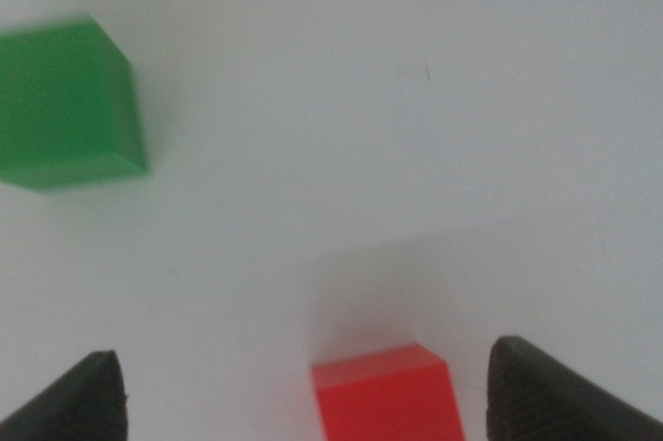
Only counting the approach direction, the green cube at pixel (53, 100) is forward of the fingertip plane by 4.6 inches.
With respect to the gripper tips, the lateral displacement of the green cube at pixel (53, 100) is 3.5 inches left.
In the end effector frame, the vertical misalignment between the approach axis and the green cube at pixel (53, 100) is 1.6 inches up.
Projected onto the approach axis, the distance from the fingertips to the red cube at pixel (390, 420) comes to 2.8 inches.
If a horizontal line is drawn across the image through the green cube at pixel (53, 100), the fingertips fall below it.
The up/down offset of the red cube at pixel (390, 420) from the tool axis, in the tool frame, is 2.5 inches down.
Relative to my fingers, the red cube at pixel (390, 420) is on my right.
